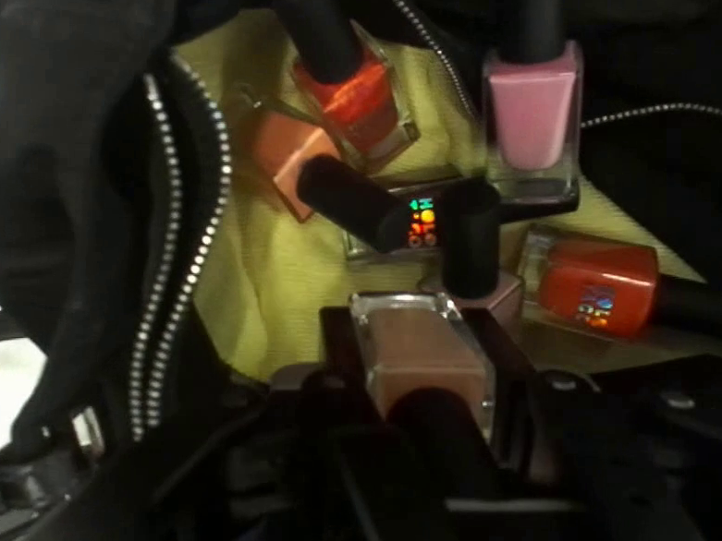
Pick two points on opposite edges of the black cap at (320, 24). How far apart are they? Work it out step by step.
Real span ≈ 1.6 cm
Endpoints: (292, 39), (344, 12)
Span in the image = √((344 − 292)² + (39 − 12)²) = 59 px
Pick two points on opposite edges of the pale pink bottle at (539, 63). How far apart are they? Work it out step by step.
Real span ≈ 2.6 cm
Endpoints: (485, 63), (581, 63)
Span in the image = 581 − 485 = 96 px
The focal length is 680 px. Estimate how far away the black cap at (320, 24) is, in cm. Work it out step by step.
Distance from the camera = focal length × real span / span in the image = 680 × 1.6 / 59 = 18.4 cm
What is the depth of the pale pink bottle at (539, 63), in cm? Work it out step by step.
Distance from the camera = focal length × real span / span in the image = 680 × 2.6 / 96 = 18.4 cm
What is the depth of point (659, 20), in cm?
19.1
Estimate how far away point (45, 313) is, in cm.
14.2
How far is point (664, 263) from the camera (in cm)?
23.7
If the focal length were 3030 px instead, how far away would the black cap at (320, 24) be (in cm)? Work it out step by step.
Distance from the camera = focal length × real span / span in the image = 3030 × 1.6 / 59 = 82.2 cm
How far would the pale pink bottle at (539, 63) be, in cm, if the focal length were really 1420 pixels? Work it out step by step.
Distance from the camera = focal length × real span / span in the image = 1420 × 2.6 / 96 = 38.5 cm
